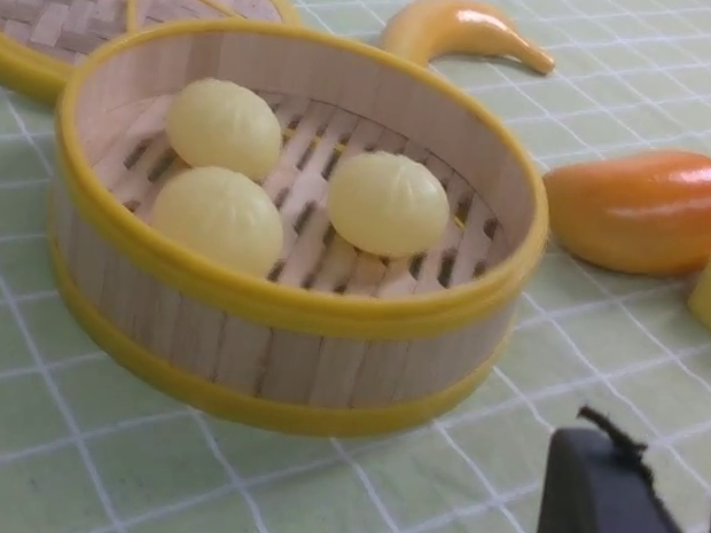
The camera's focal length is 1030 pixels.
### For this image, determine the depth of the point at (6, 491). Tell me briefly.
About 0.353 m.

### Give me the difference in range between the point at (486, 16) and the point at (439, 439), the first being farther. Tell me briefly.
The point at (486, 16) is farther by 0.283 m.

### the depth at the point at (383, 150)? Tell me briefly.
About 0.549 m from the camera.

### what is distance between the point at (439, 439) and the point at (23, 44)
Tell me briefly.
It's about 0.315 m.

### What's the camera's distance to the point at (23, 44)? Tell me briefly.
0.555 m from the camera.

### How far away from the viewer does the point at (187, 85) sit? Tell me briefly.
The camera is 0.541 m from the point at (187, 85).

